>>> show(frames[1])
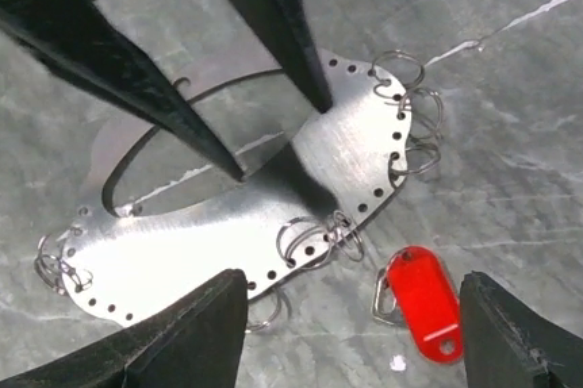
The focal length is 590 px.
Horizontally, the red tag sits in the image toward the right.
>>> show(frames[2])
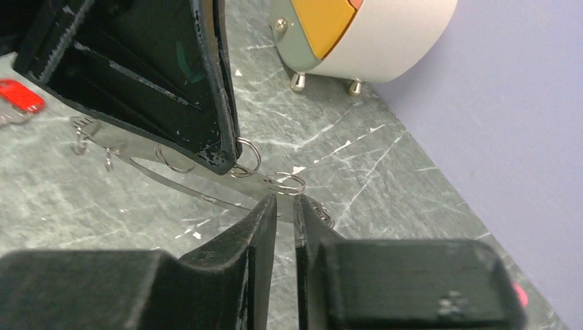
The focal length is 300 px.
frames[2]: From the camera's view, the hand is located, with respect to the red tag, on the right.
